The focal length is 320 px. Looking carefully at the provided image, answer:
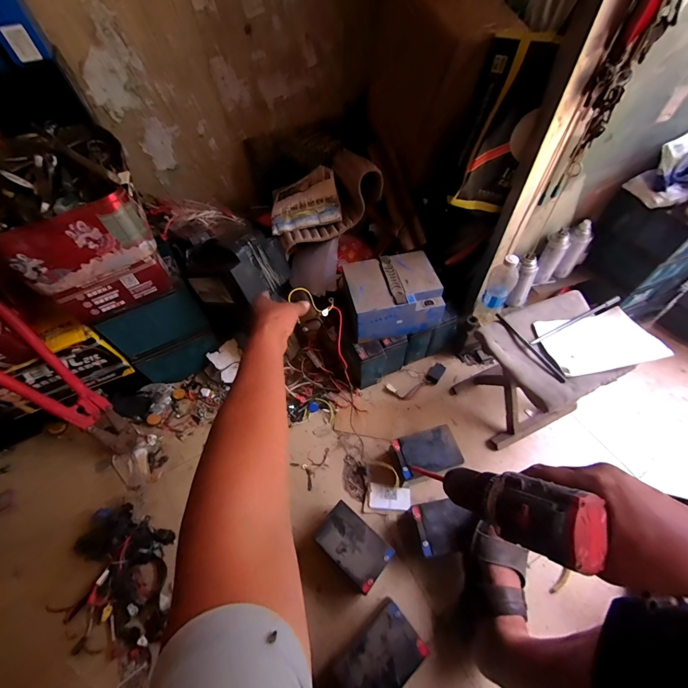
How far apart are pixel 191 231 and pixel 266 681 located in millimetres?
1050

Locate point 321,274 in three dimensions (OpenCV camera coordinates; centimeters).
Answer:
(-6.6, -20.4, 94.3)

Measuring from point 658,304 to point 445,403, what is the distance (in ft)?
2.671

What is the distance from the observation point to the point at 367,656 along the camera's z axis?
570 millimetres

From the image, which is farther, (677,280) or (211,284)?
(677,280)

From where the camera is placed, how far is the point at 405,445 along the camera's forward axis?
0.774m

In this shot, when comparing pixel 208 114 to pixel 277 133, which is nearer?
pixel 208 114

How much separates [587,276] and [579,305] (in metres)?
0.333

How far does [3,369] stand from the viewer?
705mm

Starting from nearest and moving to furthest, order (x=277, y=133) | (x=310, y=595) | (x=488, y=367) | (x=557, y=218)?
(x=310, y=595) → (x=557, y=218) → (x=488, y=367) → (x=277, y=133)

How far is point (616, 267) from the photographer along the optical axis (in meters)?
0.951

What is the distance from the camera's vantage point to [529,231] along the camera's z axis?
0.821 metres

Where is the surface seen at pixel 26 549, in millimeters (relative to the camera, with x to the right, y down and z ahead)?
(-798, 516, 803)

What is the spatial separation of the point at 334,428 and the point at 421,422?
25.1 centimetres

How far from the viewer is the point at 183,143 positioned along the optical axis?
106.0 centimetres

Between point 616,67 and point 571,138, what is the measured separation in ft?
0.375

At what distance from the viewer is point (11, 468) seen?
902 mm

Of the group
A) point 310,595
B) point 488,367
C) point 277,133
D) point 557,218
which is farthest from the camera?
point 277,133

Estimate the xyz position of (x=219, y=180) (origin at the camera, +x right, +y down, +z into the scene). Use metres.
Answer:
(-0.457, -0.598, 1.171)

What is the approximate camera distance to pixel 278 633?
0.611 ft

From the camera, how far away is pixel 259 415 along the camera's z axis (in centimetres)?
33.2

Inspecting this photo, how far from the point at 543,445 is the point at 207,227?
1.142 m
